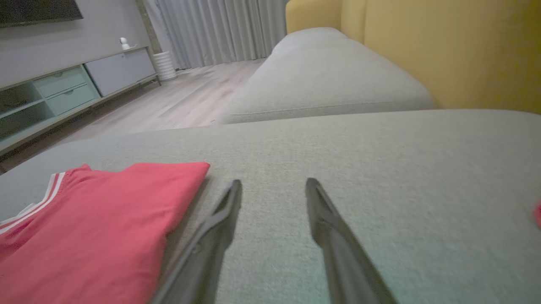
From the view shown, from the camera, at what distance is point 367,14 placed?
3.802 ft

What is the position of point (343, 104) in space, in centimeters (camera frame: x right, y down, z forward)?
(17.3, -15.3, 49.7)

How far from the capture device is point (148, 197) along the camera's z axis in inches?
7.55

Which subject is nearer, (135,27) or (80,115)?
(80,115)

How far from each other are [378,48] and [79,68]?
2329 mm

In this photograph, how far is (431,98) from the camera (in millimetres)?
494

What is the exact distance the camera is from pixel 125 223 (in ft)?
0.554

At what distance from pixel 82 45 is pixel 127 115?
1019 mm

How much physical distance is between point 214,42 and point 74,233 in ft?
12.315

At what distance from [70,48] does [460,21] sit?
291.4 centimetres

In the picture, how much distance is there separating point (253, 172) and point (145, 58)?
3.004 meters

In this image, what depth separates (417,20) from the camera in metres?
0.610

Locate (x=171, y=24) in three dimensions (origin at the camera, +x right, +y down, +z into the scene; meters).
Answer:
(-1.543, -2.250, 3.172)

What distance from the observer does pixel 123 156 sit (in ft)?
1.115

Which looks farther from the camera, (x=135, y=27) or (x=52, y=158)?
(x=135, y=27)

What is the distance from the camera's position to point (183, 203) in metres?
0.189

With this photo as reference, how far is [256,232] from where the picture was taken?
0.175 metres

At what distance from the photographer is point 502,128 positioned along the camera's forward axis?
0.850 feet

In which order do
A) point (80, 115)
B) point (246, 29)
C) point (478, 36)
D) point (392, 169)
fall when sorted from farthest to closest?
point (246, 29)
point (80, 115)
point (478, 36)
point (392, 169)

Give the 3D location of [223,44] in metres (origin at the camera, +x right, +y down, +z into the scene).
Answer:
(-0.744, -1.955, 3.225)

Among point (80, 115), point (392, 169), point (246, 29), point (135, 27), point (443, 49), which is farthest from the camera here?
point (246, 29)

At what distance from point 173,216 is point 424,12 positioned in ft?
2.661

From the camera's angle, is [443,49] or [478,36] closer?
[478,36]
